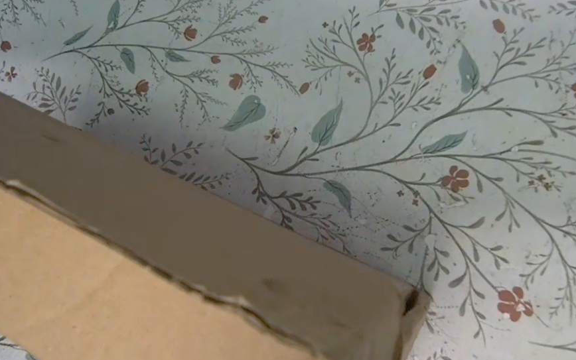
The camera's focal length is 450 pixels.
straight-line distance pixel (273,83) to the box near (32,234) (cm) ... 20
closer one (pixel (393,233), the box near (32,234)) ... box near (32,234)
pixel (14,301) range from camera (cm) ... 16
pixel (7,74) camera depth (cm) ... 40
